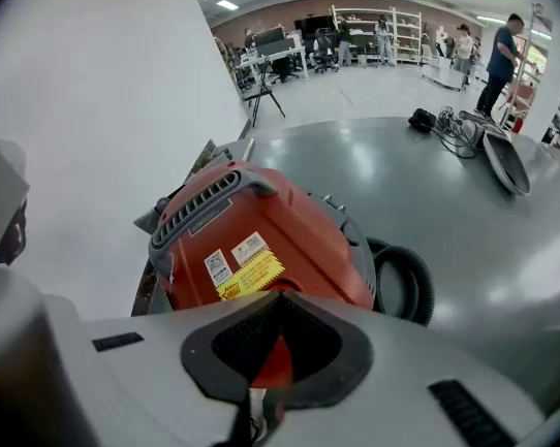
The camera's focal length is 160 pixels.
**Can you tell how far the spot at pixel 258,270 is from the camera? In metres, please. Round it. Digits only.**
0.14

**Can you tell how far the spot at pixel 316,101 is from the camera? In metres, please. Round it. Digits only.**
1.93

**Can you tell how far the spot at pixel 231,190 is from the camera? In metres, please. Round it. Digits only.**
0.13

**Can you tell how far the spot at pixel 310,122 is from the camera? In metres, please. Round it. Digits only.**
1.61

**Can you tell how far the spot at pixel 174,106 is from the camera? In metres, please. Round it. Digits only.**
0.79

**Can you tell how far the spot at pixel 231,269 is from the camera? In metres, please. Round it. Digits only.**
0.14

